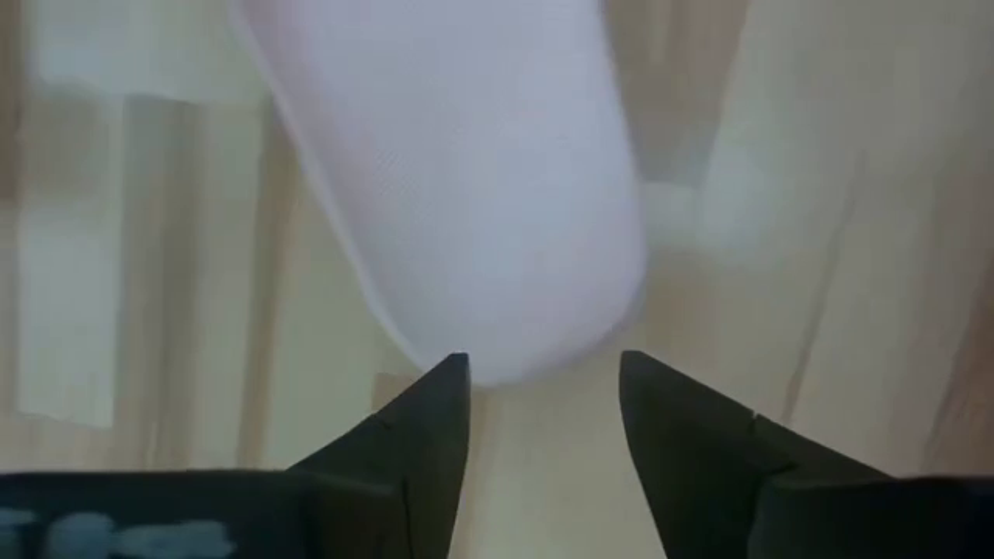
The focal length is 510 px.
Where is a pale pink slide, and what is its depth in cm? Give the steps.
Location: (446, 95)
Opposite edges: (322, 200), (626, 137)
Span in pixels = sqrt((626 - 322)**2 + (200 - 137)**2) = 310 px
True span ~ 9.4 cm
Depth = focal length * true span / span in pixels = 510 * 9.4 / 310 = 15.5 cm
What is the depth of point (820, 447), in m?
0.065
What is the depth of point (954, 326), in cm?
15.5
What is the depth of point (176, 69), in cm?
15.1
